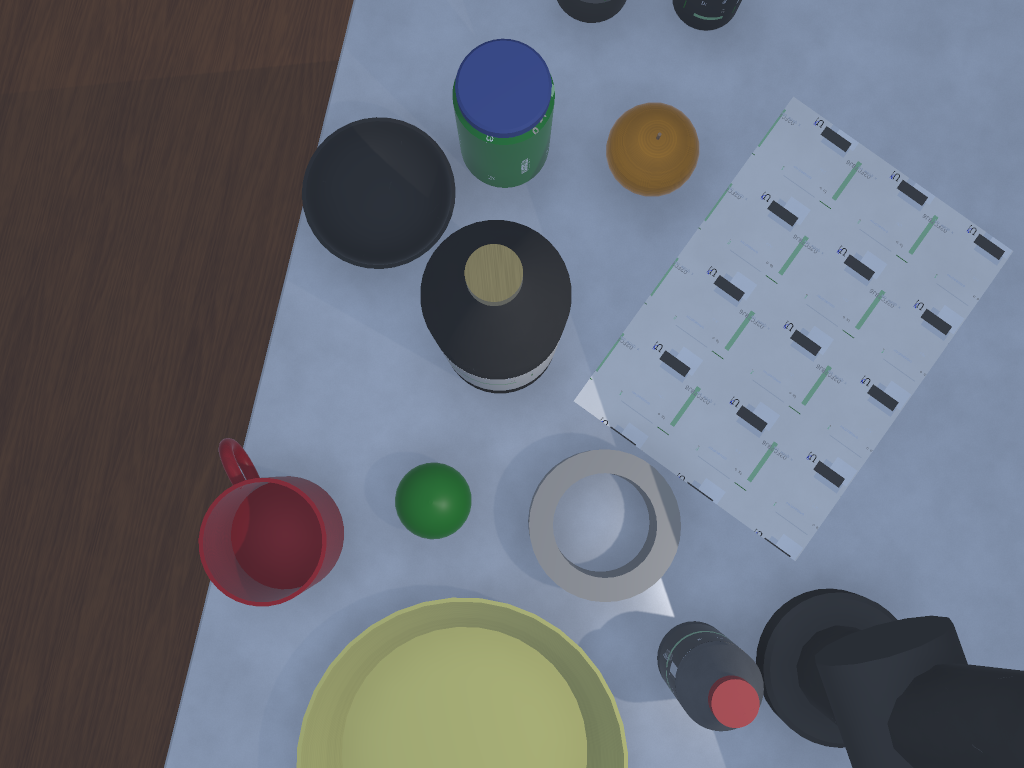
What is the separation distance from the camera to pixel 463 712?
0.884 metres

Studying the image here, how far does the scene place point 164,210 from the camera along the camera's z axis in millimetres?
1784

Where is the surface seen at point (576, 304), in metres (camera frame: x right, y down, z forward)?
(0.050, -0.062, 0.908)

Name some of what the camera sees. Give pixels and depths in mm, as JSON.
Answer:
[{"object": "bowl", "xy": [378, 193], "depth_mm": 910}]

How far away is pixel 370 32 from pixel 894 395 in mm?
500

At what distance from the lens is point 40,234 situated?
178.2 cm

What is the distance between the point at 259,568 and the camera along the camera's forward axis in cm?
89.1

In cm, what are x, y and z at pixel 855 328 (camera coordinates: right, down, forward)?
(26.7, -4.3, 90.7)

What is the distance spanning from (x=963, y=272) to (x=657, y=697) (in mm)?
406

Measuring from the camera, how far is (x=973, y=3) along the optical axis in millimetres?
924

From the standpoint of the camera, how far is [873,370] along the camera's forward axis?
90.5 cm

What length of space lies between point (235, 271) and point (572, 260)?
98.9 centimetres

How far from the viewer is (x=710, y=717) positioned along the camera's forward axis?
0.754m

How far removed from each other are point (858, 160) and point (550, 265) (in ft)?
1.235

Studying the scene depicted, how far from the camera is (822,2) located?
924mm
